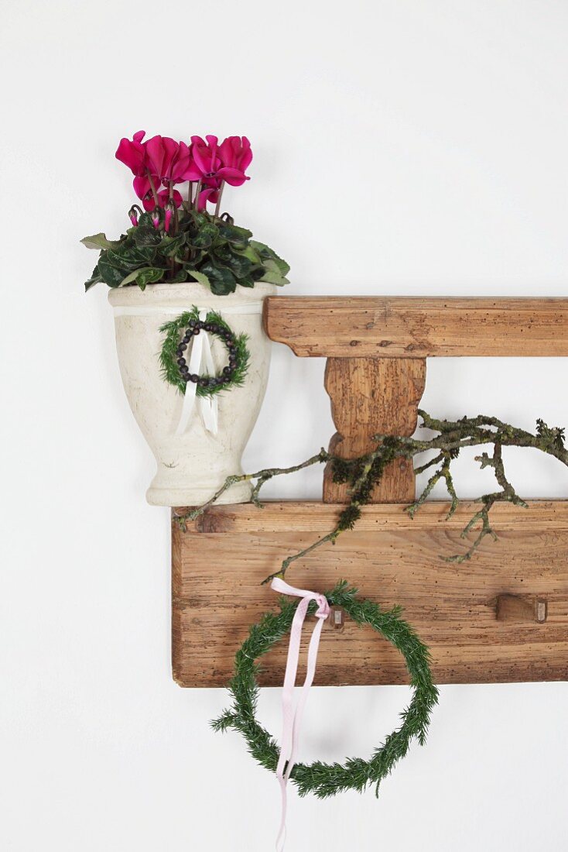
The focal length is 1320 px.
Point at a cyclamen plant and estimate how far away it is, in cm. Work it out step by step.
Position in the image: (185, 219)
Edge pixels: (141, 130), (220, 294)
Size in the image = √((220 - 141)² + (294 - 130)²) = 182 px
True size ≈ 16.4 cm
Distance = focal length · true size / size in the image = 1320 · 16.4 / 182 = 118.9 cm
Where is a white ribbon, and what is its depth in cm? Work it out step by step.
Position in the image: (194, 359)
Edge pixels: (179, 307), (211, 433)
Size in the image = √((211 - 179)² + (433 - 307)²) = 130 px
True size ≈ 11.7 cm
Distance = focal length · true size / size in the image = 1320 · 11.7 / 130 = 118.8 cm
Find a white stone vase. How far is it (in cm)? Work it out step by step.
Position in the image: (164, 401)
Edge pixels: (178, 283), (202, 502)
Size in the image = √((202 - 178)² + (502 - 283)²) = 220 px
True size ≈ 20.0 cm
Distance = focal length · true size / size in the image = 1320 · 20.0 / 220 = 120.0 cm
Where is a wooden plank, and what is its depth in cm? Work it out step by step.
Position in the image: (371, 416)
Edge pixels: (371, 501), (374, 358)
Size in the image = √((374 - 371)² + (501 - 358)²) = 143 px
True size ≈ 13.4 cm
Distance = focal length · true size / size in the image = 1320 · 13.4 / 143 = 123.7 cm
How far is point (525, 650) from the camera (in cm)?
131.8
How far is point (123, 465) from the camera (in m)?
1.294
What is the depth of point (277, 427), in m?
1.308
